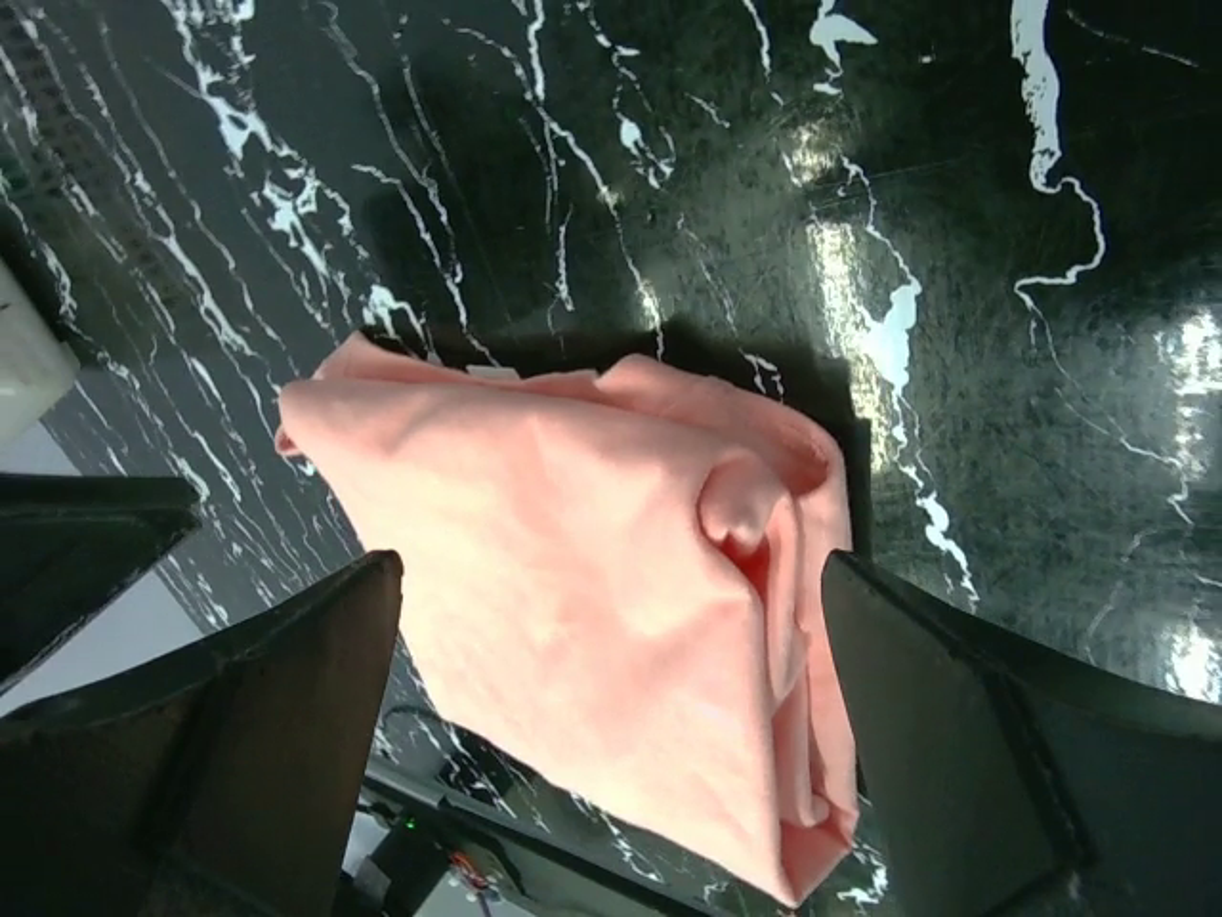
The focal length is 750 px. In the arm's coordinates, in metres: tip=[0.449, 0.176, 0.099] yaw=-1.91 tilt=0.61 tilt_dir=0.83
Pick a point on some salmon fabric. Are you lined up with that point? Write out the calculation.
Salmon fabric: pixel (613, 535)
Where the gripper would land if lowered straight down: (783, 375)
Gap right in the image ≈ -0.032 m
Gap up in the image ≈ -0.045 m
Image right, in the arm's axes = (cos(yaw), sin(yaw)) = (cos(-1.91), sin(-1.91)) = (-0.333, -0.943)
Image up, in the arm's axes = (-sin(yaw), cos(yaw)) = (0.943, -0.333)
Move = gap right · image right + gap up · image up = -0.032 · (-0.333, -0.943) + (-0.045) · (0.943, -0.333) = (-0.032, 0.045) m
Target = tip + move = (0.449, 0.176) + (-0.032, 0.045) = (0.417, 0.221) m
Distance to move = √((-0.032)² + 0.045²) = 0.055 m
Lined up (within 0.02 m)? 0.055 ≥ 0.02, so no
